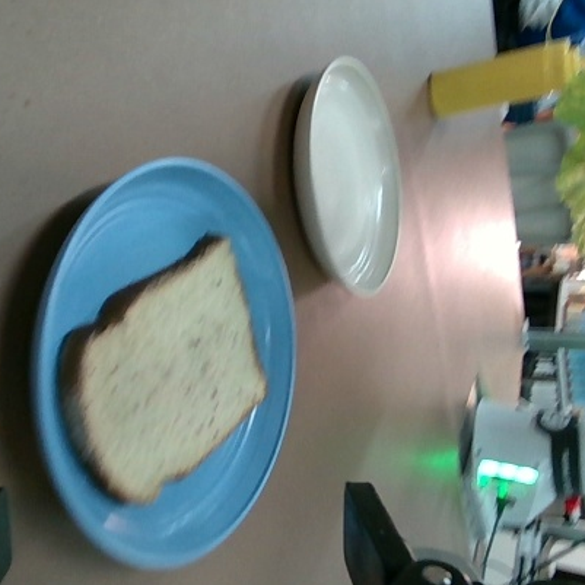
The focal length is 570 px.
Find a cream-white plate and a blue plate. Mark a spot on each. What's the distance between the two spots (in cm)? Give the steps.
Cream-white plate: pixel (346, 171), depth ≈ 51.7 cm
Blue plate: pixel (145, 222), depth ≈ 28.9 cm
Gap in the image plane ≈ 17.1 cm
Depth gap = 51.7 - 28.9 = 22.8 cm
Distance = √(gap in the image plane² + depth gap²) = √(17.1² + 22.8²) = 28.5 cm
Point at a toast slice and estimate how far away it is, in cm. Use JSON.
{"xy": [161, 378], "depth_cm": 27.5}
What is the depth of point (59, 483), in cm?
21.8
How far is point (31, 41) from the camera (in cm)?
24.5
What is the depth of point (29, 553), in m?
0.234
